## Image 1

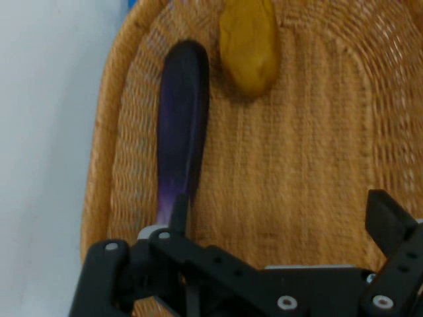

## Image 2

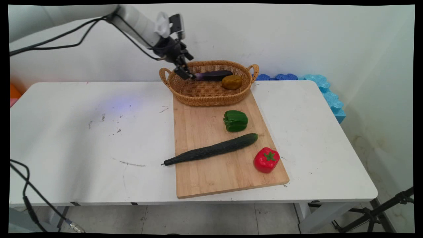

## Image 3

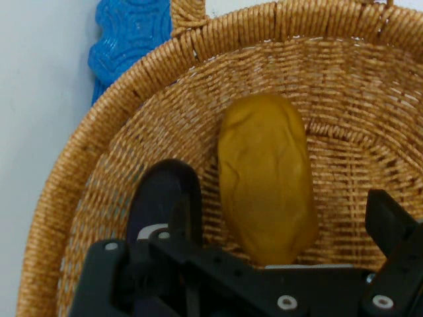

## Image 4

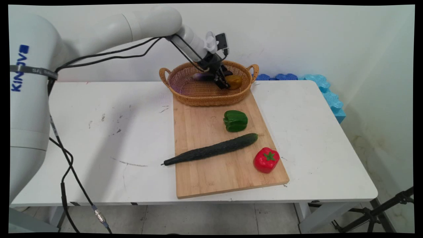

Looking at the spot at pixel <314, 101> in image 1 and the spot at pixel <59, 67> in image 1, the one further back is the spot at pixel <59, 67> in image 1.
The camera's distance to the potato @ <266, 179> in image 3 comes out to 19.7 centimetres.
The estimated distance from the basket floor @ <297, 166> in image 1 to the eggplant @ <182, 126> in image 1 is 10.2 centimetres.
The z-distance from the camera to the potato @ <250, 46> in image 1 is 32.1 centimetres.
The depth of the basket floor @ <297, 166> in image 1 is 33.0 centimetres.
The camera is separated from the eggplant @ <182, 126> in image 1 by 33.6 centimetres.
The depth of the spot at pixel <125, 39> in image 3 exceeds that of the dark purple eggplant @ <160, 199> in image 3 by 17.2 centimetres.
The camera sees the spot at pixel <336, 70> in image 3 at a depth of 22.9 centimetres.
